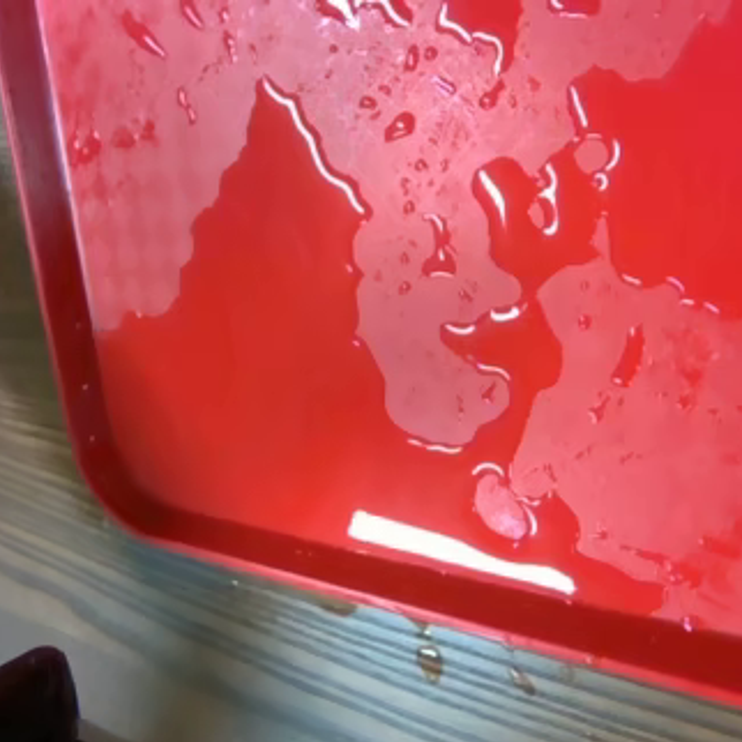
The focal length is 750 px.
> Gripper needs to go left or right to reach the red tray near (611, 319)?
Right.
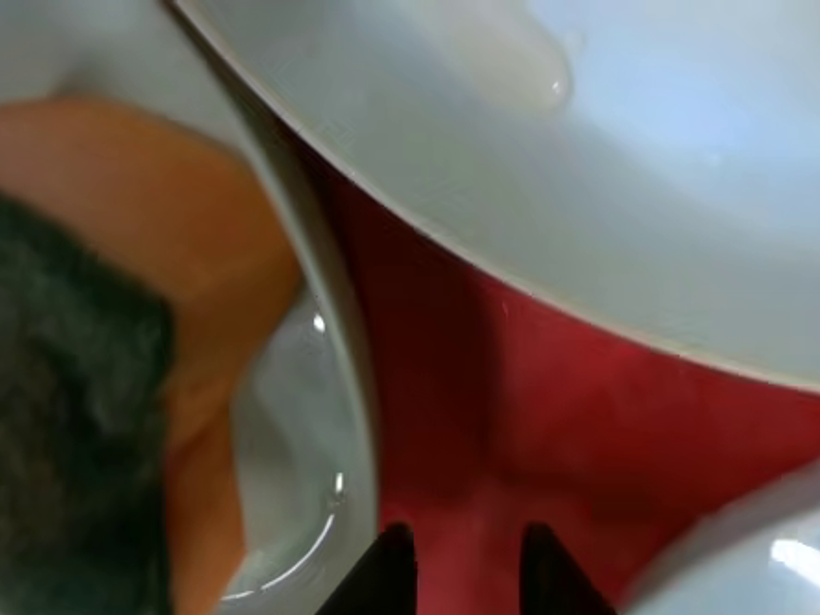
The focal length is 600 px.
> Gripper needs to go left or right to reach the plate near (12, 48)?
Left.
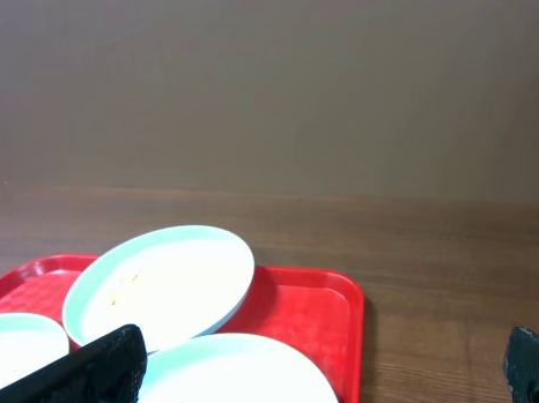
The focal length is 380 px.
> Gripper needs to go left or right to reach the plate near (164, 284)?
Left.
